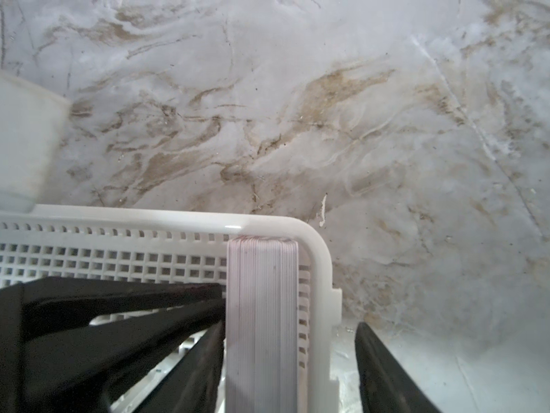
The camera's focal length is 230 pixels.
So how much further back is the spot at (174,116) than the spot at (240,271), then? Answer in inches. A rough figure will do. Approx. 3in
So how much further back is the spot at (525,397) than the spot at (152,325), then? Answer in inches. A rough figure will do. Approx. 1in
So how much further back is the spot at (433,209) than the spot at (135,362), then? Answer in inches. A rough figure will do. Approx. 2in
